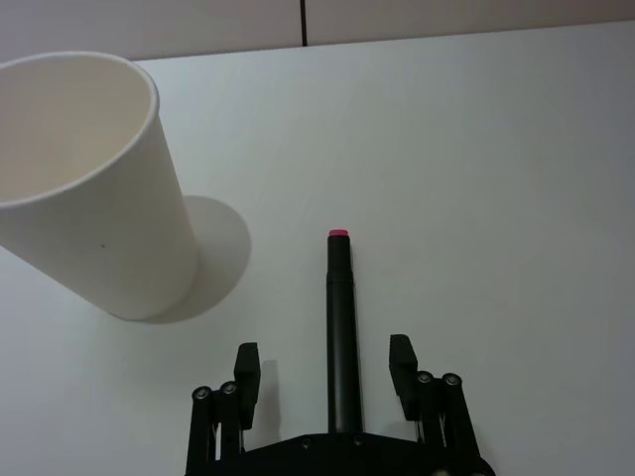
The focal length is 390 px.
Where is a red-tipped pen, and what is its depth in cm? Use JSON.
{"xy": [342, 308], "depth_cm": 21.3}
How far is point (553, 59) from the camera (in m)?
0.366
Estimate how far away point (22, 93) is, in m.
0.172
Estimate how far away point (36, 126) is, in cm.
18.0
